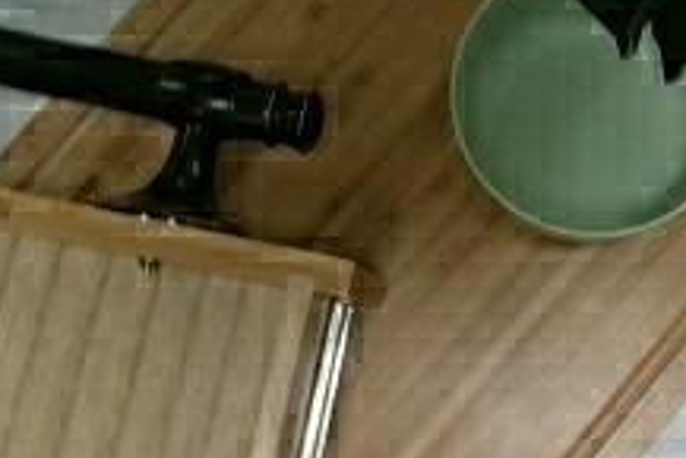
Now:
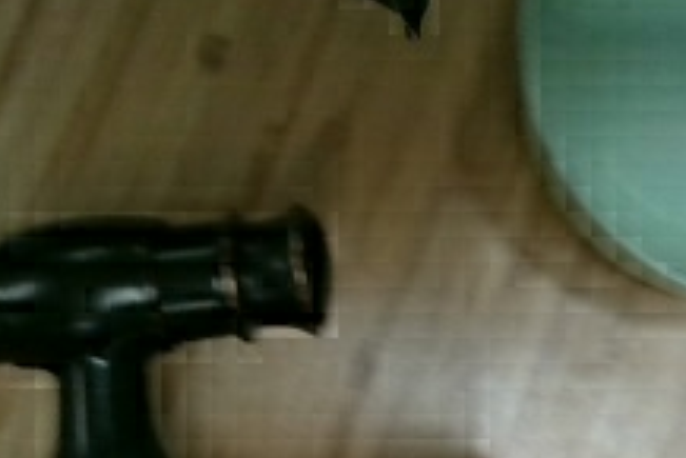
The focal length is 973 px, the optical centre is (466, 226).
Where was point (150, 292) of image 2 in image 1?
[231, 106]
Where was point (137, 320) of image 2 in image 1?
[221, 117]
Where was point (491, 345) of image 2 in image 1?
[408, 220]
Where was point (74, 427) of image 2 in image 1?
[177, 154]
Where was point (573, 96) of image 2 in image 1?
[502, 97]
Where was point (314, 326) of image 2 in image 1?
[305, 150]
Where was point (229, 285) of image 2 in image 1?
[267, 115]
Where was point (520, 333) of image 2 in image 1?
[426, 219]
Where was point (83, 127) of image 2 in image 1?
[231, 27]
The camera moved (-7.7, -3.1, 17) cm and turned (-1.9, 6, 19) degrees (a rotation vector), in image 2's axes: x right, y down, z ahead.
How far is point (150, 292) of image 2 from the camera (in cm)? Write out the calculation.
Same point in image 1: (231, 106)
Lens distortion: small
Without the rotation = (231, 106) rotated by (1.9, -6, -19) degrees = (88, 173)
Parallax in y = 173 - 292 = -119 px
Pixels from centre = 173 - 226 = -53 px
Depth = (focal length * move down - pixels from centre * move ahead) / parallax = (973 * (-3.1) - (-53) * 17) / (-119) = (-3016.3 - (-901)) / (-119) = -2115.3 / (-119) = 17.8 cm
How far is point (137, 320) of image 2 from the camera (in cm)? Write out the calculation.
Same point in image 1: (221, 117)
Lens distortion: small
Without the rotation = (221, 117) rotated by (1.9, -6, -19) degrees = (81, 187)
Parallax in y = 187 - 320 = -133 px
Pixels from centre = 187 - 226 = -39 px
Depth = (focal length * move down - pixels from centre * move ahead) / parallax = (973 * (-3.1) - (-39) * 17) / (-133) = (-3016.3 - (-663)) / (-133) = -2353.3 / (-133) = 17.7 cm
